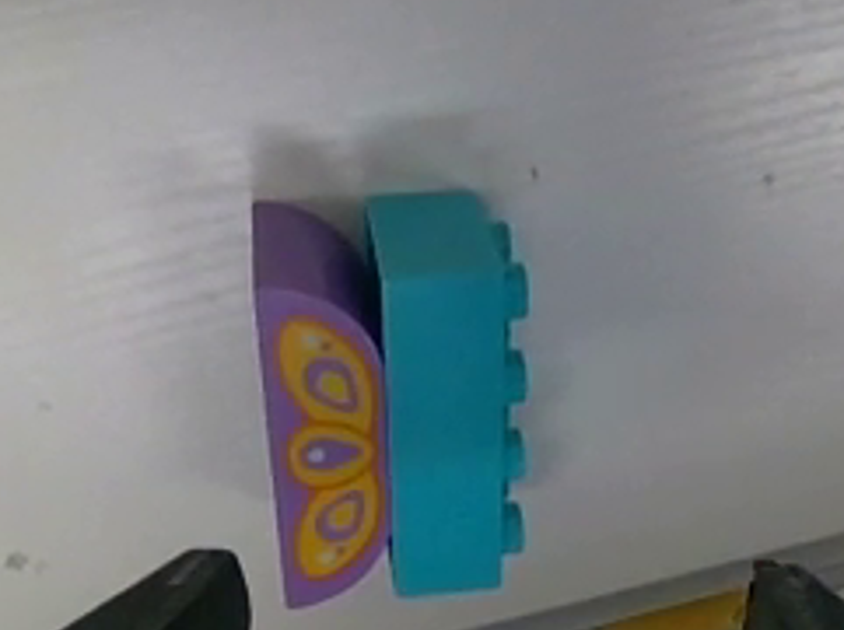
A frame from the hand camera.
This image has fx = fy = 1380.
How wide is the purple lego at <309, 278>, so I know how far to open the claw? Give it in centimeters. Approximately 1.8 cm
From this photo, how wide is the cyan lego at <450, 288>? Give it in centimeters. Approximately 2.3 cm
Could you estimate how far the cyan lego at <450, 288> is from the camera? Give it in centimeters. Approximately 21.3 cm
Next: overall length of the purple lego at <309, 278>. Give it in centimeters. Approximately 6.5 cm
